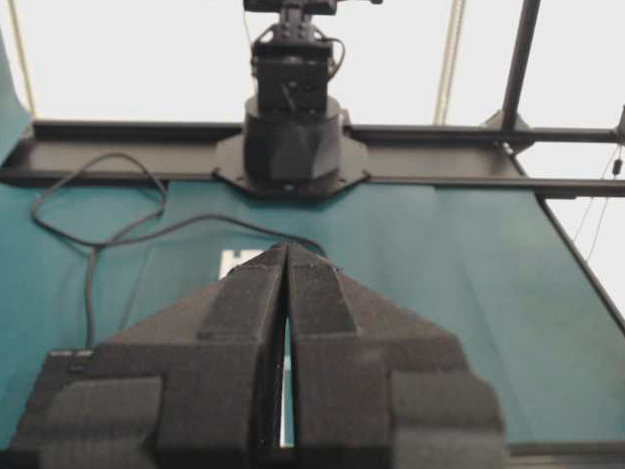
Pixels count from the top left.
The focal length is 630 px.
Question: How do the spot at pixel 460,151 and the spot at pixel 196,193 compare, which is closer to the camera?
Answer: The spot at pixel 196,193.

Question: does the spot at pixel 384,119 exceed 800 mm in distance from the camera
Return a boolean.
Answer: True

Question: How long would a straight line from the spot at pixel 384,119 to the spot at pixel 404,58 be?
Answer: About 108 mm.

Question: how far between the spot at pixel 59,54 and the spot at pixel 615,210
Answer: About 877 mm.

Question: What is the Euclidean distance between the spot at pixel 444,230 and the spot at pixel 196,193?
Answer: About 290 mm.

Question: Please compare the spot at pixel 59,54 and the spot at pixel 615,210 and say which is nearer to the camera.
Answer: The spot at pixel 615,210.

